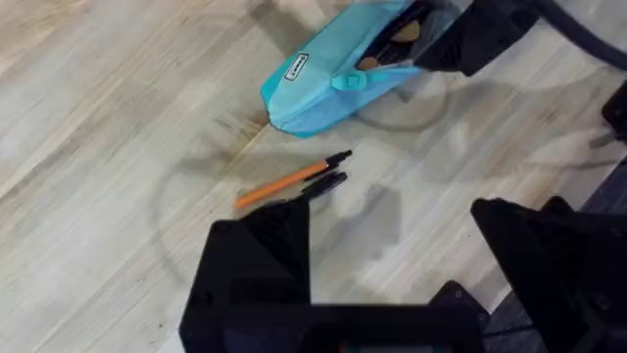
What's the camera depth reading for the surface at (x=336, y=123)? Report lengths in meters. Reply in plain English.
Around 0.409 metres.

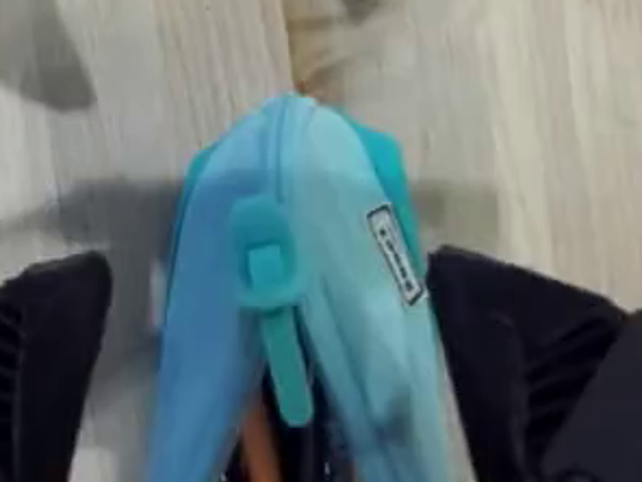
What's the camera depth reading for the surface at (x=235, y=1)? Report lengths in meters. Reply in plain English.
Around 0.288 metres.

